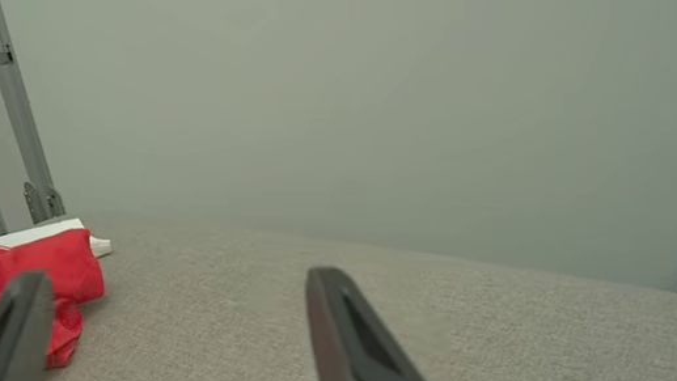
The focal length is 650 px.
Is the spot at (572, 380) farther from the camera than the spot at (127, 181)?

No.

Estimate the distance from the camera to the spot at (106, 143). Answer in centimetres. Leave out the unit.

90.9

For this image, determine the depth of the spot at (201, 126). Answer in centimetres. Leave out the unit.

82.7

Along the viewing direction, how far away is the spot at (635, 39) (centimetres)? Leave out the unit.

61.6

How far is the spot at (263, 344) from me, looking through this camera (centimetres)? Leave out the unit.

36.7

